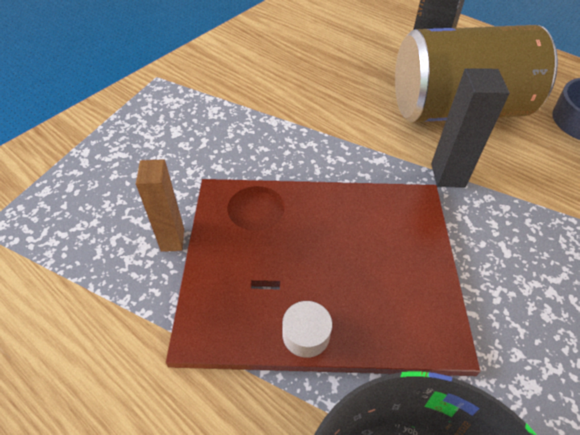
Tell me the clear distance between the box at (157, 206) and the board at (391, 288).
5 millimeters
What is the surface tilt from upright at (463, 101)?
0°
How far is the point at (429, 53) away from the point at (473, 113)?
76 millimeters
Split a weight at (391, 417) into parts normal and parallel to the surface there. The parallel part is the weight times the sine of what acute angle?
74°
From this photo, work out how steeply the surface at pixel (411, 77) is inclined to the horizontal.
90°
